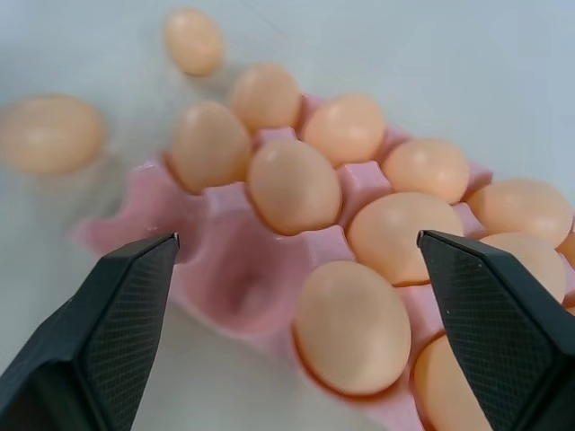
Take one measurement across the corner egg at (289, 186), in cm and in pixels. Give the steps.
Physical span ≈ 3.6 cm
Edges: (251, 195), (336, 176)
Apparent span = sqrt((336 - 251)^2 + (195 - 176)^2) = 87 px
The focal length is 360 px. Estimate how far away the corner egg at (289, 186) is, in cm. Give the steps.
Distance = focal length * physical span / apparent span = 360 * 3.6 / 87 = 14.9 cm
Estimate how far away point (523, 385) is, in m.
0.062
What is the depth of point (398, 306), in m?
0.112
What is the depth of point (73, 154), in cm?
16.1
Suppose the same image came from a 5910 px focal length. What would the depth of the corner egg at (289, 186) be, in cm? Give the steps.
Distance = focal length * physical span / apparent span = 5910 * 3.6 / 87 = 244.6 cm
